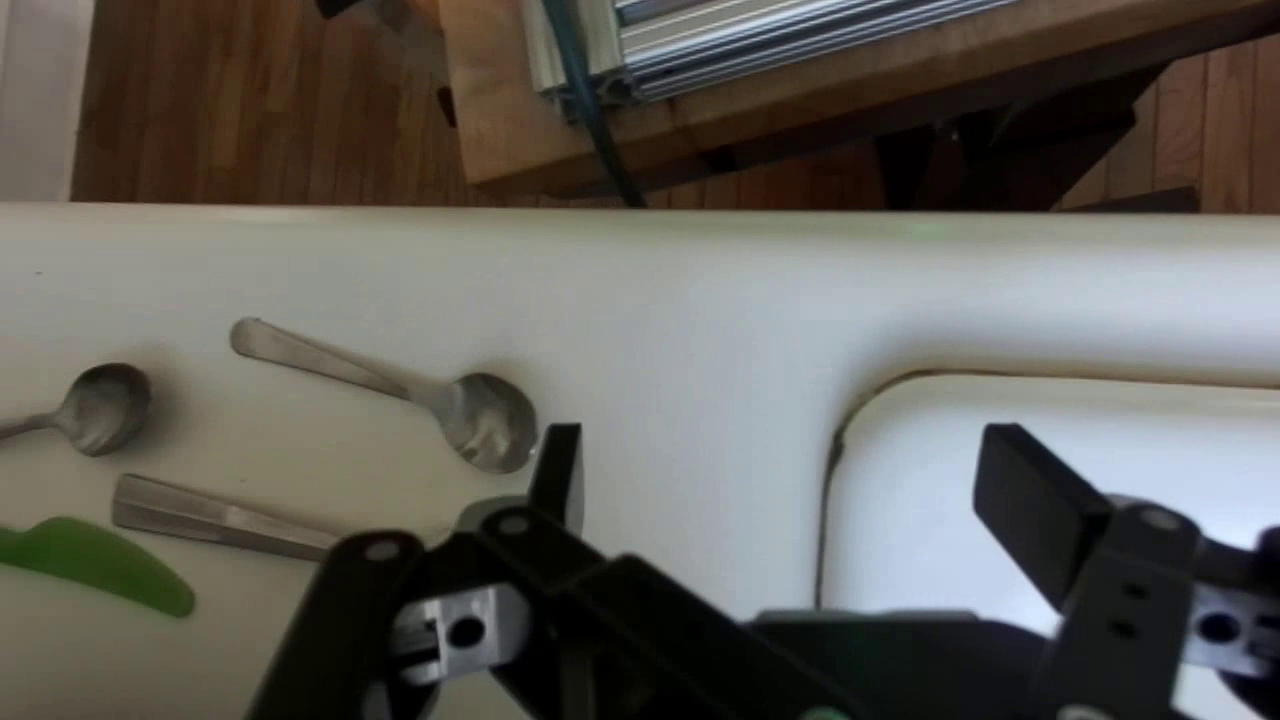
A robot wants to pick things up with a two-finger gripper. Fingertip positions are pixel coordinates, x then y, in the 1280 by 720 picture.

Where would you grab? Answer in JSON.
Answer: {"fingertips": [[113, 340], [117, 480]]}

